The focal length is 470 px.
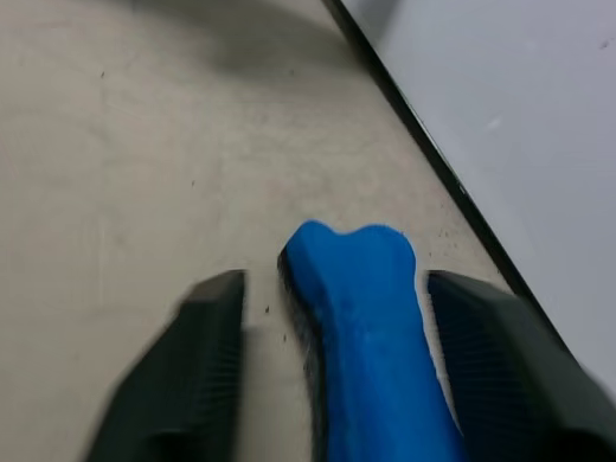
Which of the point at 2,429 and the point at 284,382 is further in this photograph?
the point at 284,382

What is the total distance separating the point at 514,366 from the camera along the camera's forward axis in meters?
0.07

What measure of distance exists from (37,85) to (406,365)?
130 mm

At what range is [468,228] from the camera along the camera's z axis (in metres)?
0.19

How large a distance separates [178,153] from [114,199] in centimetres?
2.8

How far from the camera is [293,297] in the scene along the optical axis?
123 mm

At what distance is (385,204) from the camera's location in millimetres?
174

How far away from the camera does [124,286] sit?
10.8cm

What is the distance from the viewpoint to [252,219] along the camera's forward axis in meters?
0.14

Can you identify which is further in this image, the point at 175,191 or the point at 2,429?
the point at 175,191

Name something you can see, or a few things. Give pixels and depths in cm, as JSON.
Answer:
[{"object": "eraser", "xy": [371, 344], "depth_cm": 10.0}]

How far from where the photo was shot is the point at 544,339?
73mm

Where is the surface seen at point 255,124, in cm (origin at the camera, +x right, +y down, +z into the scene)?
(-1.9, -3.8, 16.9)

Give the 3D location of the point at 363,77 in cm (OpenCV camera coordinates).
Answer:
(2.7, -7.5, 23.2)

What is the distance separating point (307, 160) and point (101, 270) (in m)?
0.09

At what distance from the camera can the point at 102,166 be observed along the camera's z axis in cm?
12.7

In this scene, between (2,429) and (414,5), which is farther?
(414,5)

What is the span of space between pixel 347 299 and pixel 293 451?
3.5 centimetres
